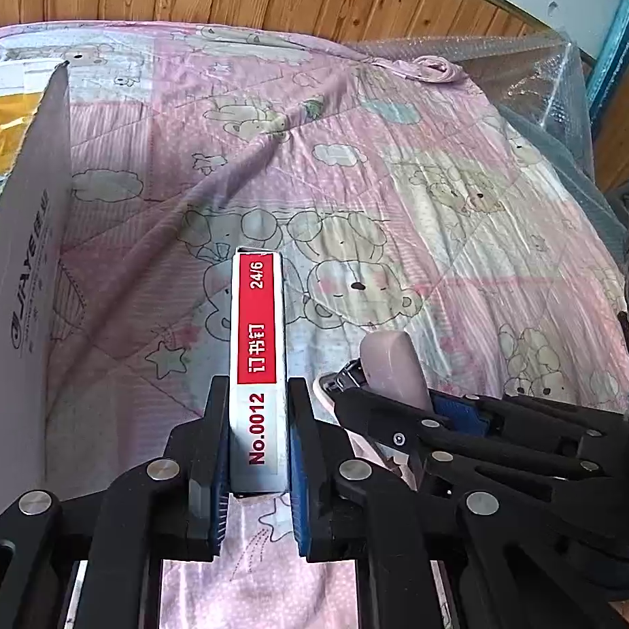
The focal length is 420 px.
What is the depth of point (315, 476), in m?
0.077
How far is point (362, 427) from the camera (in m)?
0.163
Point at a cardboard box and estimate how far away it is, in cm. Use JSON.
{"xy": [258, 370], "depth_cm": 10.6}
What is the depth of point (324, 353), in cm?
29.2
